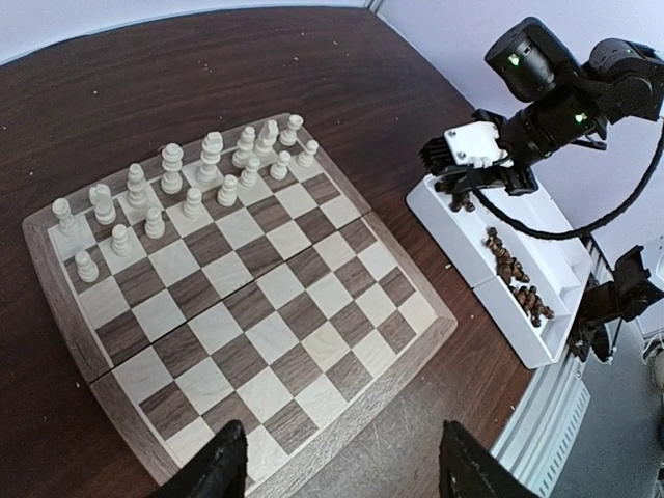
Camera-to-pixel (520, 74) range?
0.255 m
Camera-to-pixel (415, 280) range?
0.328 m
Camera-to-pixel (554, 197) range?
0.644 m
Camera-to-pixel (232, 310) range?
0.245 m
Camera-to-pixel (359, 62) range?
0.513 m
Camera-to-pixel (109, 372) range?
0.189 m
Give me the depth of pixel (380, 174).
0.409 m
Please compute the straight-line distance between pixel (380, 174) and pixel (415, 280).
0.148 m
